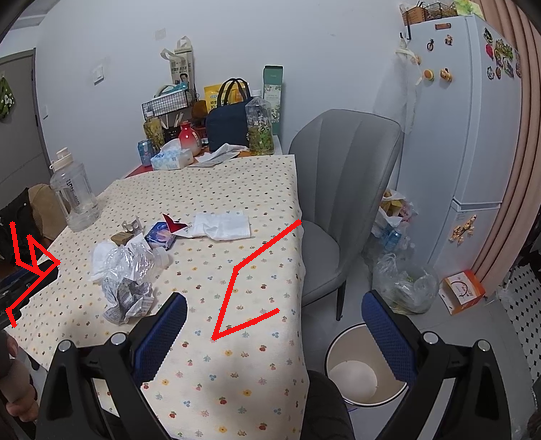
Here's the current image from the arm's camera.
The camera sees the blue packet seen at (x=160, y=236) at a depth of 347 mm.
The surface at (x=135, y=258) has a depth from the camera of 279 mm.
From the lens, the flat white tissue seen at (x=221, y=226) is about 372 mm away.
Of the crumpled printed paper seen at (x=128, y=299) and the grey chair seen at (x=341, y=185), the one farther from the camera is the grey chair.
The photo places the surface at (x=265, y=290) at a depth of 271 mm.
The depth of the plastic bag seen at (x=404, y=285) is 855 mm.
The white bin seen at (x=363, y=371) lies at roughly 559 mm from the camera.
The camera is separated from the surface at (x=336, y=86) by 949 mm.
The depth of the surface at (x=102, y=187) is 1232 mm.
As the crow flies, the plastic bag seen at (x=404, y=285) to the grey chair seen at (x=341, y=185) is 577 mm.
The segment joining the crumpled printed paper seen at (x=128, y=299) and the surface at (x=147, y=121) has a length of 895 mm.
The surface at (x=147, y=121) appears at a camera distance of 818 mm.
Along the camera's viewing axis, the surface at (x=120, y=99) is 937 mm out.
